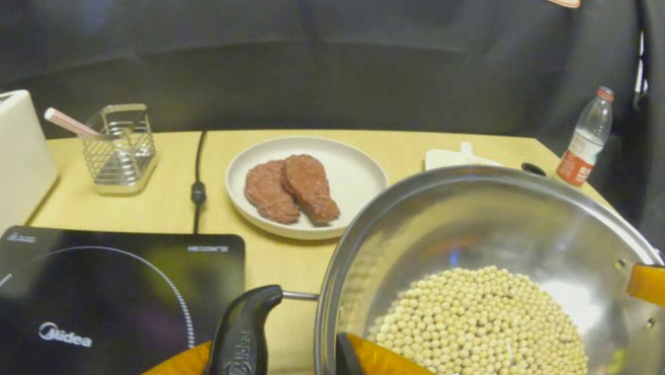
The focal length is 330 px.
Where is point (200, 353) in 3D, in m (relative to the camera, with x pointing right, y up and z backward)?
(-0.052, -0.079, -0.110)

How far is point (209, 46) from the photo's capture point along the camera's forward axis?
469 millimetres

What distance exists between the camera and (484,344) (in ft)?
0.61

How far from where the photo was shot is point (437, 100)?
627 mm

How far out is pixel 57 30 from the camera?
1.157ft

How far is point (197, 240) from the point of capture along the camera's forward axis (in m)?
0.27

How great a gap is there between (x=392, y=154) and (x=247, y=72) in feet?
0.98

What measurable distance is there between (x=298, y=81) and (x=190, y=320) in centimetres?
48.1

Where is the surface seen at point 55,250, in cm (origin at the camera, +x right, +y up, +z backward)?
(-26.0, -7.1, -21.9)

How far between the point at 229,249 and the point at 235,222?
0.11 m

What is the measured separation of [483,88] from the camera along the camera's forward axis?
620 mm

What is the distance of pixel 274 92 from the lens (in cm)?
55.6

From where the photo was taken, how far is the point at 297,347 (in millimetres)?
250

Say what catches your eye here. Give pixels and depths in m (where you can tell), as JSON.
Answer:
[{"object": "curved black handle", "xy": [244, 364], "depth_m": 0.098}, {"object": "round steel pot", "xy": [502, 237], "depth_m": 0.248}, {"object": "flat black glass induction cooktop", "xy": [87, 318]}]

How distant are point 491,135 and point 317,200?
0.54m

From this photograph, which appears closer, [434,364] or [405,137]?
[434,364]

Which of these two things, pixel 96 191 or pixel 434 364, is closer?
pixel 434 364

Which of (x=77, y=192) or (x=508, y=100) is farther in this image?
(x=508, y=100)
